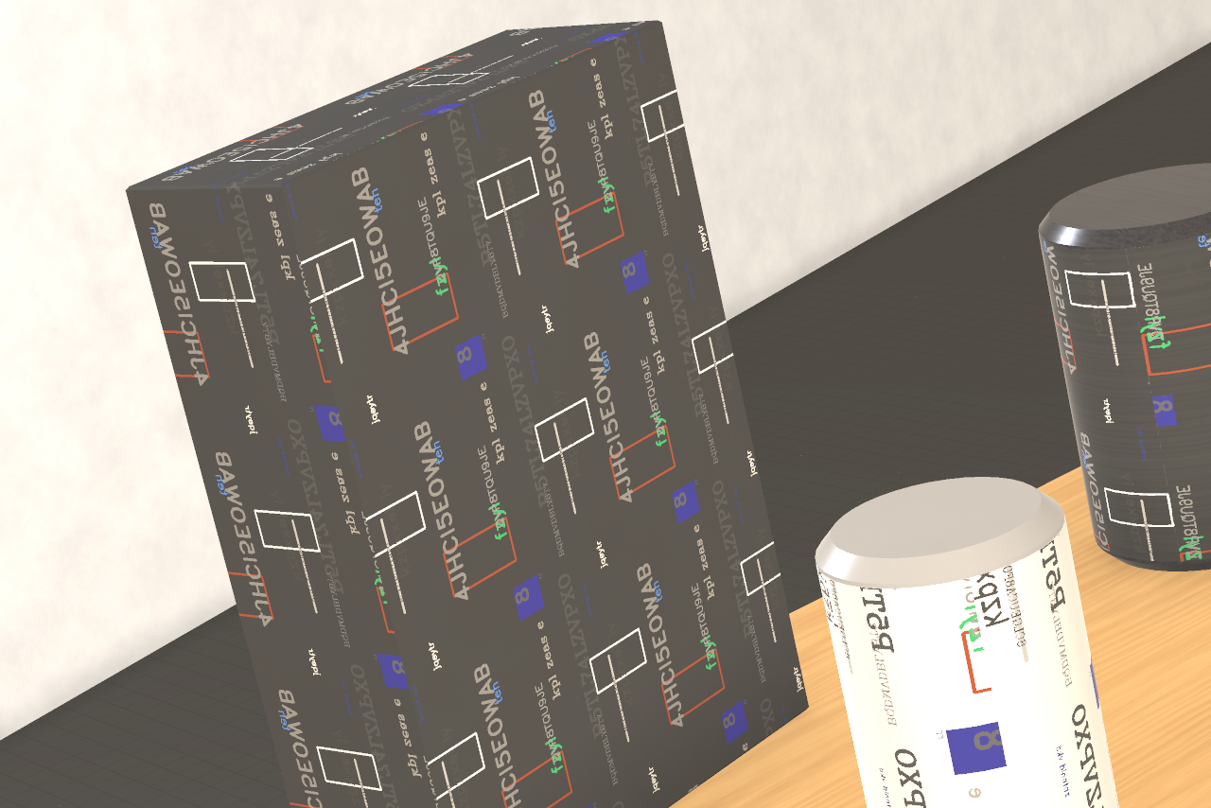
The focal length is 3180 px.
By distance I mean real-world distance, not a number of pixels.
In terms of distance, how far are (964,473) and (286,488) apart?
2885 millimetres

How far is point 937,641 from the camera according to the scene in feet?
2.128

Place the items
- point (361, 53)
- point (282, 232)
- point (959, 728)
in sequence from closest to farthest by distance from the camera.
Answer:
point (959, 728)
point (282, 232)
point (361, 53)

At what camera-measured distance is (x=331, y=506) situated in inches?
31.59

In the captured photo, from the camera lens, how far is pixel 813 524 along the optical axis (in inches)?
141.73

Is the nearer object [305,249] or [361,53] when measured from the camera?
[305,249]

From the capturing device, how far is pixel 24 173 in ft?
11.532

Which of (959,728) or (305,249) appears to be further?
(305,249)

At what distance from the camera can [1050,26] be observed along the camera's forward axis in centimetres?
512.1

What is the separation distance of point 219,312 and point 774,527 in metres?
2.835

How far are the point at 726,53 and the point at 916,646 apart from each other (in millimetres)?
3863

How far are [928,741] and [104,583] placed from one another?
3.030 meters

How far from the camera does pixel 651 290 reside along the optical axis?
874 millimetres

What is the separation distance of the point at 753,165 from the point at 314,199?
377.0cm

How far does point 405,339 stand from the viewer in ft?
2.637

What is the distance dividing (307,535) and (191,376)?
51 millimetres

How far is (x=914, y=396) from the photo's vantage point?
3.968 meters

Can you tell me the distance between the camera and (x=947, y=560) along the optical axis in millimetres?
646

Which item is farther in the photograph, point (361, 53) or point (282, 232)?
point (361, 53)

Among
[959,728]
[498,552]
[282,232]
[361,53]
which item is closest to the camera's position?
[959,728]

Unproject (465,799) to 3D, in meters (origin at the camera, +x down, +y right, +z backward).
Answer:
(0.103, -0.036, -0.825)

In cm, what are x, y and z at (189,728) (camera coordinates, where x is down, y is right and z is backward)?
(34.9, -44.6, -341.1)

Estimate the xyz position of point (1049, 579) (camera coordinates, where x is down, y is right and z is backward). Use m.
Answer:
(0.036, 0.091, -0.654)
